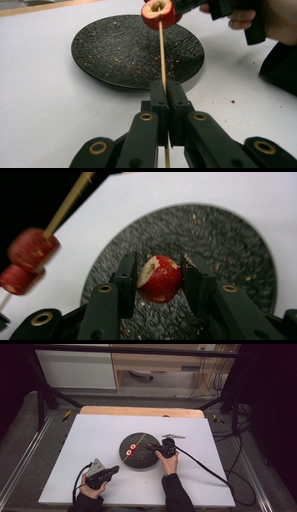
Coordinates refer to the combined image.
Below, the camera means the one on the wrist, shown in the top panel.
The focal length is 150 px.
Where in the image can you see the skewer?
(162, 53)

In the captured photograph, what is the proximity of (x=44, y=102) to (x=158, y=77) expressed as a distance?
0.14 metres

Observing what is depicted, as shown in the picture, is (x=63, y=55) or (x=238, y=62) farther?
(x=238, y=62)

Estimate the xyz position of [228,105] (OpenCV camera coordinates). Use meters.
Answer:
(0.106, 0.028, 0.203)

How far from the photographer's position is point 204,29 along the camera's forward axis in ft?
1.17

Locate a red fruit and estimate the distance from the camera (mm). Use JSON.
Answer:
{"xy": [157, 13], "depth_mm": 164}

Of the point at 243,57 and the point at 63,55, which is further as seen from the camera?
the point at 243,57

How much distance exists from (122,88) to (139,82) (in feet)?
0.10

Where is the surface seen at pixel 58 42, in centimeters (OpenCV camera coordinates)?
(-15.9, -7.4, 26.6)

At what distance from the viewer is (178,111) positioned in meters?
0.08

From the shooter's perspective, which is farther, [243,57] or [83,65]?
[243,57]

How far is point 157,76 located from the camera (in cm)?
21.1

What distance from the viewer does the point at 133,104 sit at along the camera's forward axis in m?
0.19

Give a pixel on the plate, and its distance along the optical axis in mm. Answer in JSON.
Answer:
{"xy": [115, 44], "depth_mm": 258}

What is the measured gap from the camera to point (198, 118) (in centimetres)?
7.0

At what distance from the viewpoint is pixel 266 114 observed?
197mm

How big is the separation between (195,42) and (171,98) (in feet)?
0.69

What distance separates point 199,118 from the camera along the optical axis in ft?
0.23

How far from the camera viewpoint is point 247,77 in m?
0.25

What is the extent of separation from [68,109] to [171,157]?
12.6cm
